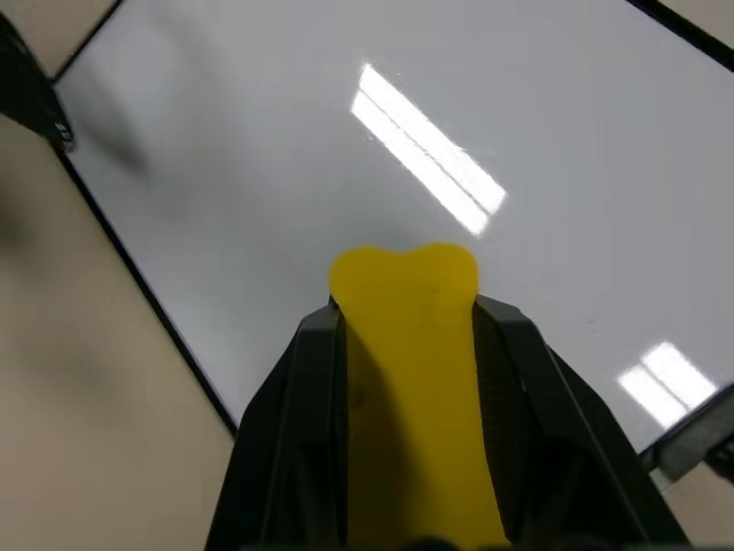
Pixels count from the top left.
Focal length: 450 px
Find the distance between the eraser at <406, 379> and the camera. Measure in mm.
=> 91 millimeters
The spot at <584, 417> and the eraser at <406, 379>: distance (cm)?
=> 3.5 centimeters
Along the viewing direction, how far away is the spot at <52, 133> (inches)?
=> 5.3 inches
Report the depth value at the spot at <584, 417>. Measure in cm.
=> 6.5 centimeters
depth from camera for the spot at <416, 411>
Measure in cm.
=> 8.9 centimeters
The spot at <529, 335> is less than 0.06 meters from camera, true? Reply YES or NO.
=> NO
